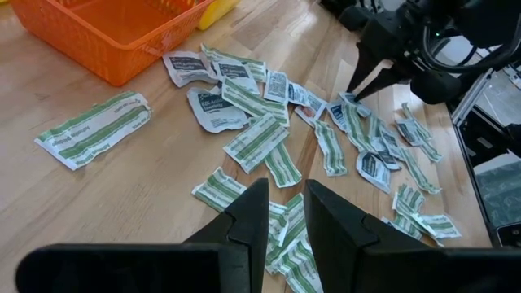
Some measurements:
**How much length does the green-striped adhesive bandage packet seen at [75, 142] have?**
8.2 cm.

